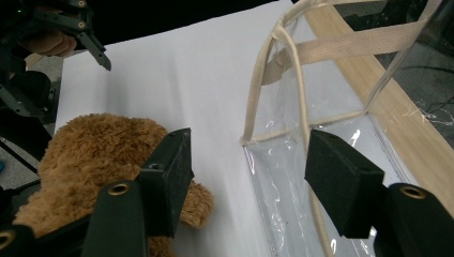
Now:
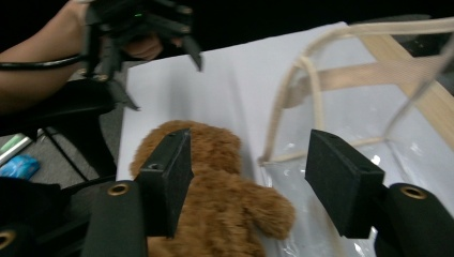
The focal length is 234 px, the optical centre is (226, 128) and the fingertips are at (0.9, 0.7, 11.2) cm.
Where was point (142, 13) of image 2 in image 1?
[23, 9]
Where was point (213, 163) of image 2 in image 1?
[120, 157]
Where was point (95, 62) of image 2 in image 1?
out of view
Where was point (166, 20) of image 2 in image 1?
[57, 16]
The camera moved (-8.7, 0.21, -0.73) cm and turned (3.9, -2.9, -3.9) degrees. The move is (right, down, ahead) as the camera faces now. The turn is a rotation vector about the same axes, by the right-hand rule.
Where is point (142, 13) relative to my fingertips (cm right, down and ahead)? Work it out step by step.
Same point in image 1: (23, 9)
Lens distortion: small
Without the rotation = (23, 9) rotated by (-3.9, 2.9, 3.9) degrees = (56, 21)
Parallax in x = 56 − 142 = -86 px
Pixels from centre = 56 − 226 = -170 px
Depth = (focal length × move right − pixels from centre × move ahead) / parallax = (234 × (-8.7) − (-170) × (-0.73)) / (-86) = (-2035.8 − 124.1) / (-86) = -2159.9 / (-86) = 25.1 cm
Right of the camera ≈ -9.1 cm
Down from the camera ≈ -12.5 cm
From the fingertips = (right, down, depth) − fingertips = (-9.1, -12.5, 25.1) − (0.9, 0.7, 11.2) = (-10.0, -13.2, 13.9) cm
Between the fingers? no
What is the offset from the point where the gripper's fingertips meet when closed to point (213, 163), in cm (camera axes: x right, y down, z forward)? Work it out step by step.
Same point in image 1: (120, 157)
Lens distortion: small
Without the rotation = (120, 157) rotated by (-3.9, 2.9, 3.9) degrees = (131, 166)
Parallax in x = 131 − 213 = -82 px
Pixels from centre = 131 − 226 = -95 px
Depth = (focal length × move right − pixels from centre × move ahead) / parallax = (234 × (-8.7) − (-95) × (-0.73)) / (-82) = (-2035.8 − 69.35) / (-82) = -2105.15 / (-82) = 25.7 cm
Right of the camera = (x − centre x) × depth / focal length = (213 − 226) × 25.7 / 234 = -1.4 cm
Down from the camera = (y − centre y) × depth / focal length = (163 − 128) × 25.7 / 234 = 3.8 cm
From the fingertips = (right, down, depth) − fingertips = (-1.4, 3.8, 25.7) − (0.9, 0.7, 11.2) = (-2.3, 3.1, 14.5) cm
Between the fingers? no
